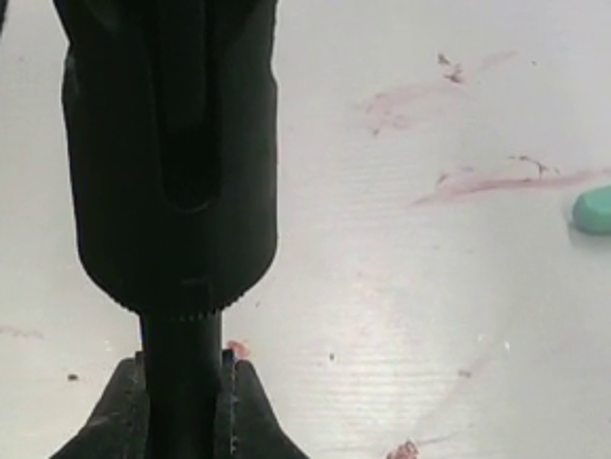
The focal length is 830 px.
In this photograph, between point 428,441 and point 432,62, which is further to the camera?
point 432,62

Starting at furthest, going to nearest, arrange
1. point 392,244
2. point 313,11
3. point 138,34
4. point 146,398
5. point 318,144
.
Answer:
point 313,11
point 318,144
point 392,244
point 146,398
point 138,34

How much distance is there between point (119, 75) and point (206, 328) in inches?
1.50

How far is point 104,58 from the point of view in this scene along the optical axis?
0.081 m

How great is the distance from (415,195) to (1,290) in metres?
0.225

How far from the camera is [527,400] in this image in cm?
38.2

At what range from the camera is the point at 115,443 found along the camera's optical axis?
0.099 metres

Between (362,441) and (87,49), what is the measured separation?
317 mm

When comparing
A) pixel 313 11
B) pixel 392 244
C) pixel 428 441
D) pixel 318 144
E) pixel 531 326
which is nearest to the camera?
pixel 428 441

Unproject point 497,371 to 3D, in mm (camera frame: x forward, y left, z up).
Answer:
(391, -88, -66)

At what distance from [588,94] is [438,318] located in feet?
0.551

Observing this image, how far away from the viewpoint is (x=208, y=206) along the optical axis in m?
0.093

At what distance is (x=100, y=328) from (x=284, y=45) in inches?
8.38

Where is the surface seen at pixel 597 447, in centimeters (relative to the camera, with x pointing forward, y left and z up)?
(36.9, -12.6, -9.5)

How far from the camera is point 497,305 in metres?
0.410

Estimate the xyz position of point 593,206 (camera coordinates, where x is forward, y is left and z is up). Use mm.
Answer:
(413, -137, 11)

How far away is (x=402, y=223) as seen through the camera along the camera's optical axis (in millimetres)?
439

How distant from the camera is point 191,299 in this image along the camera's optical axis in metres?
0.100

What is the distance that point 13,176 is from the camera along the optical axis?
46.8cm

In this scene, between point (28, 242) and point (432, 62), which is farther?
point (432, 62)

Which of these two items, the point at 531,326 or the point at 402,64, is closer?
the point at 531,326

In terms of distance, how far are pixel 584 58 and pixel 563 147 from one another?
0.068 metres

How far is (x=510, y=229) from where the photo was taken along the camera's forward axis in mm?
433
